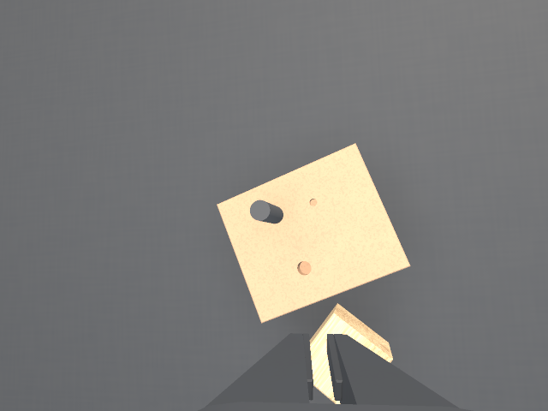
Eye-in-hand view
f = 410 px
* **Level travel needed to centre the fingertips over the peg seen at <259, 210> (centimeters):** 6 centimeters
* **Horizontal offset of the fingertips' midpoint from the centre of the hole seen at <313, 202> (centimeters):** 6 centimeters
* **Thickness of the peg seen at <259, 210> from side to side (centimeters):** 1 centimeter
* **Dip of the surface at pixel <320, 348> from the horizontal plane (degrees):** 0°
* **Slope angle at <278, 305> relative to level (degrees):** 0°
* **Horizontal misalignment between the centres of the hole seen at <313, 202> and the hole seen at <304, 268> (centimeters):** 4 centimeters
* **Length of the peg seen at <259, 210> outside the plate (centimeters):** 4 centimeters
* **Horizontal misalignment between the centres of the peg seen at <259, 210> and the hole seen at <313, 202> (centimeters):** 2 centimeters
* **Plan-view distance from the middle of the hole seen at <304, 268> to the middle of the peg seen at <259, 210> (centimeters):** 3 centimeters
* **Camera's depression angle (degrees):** 77°
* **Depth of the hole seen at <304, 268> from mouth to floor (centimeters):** 1 centimeter
